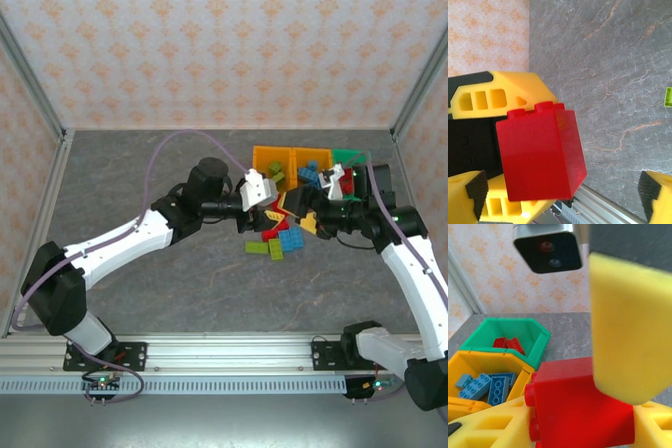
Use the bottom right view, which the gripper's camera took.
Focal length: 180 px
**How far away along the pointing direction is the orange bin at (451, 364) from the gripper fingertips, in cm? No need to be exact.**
26 cm

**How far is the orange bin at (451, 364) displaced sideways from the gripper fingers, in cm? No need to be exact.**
left 28 cm

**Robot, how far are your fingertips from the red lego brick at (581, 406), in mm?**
21 mm

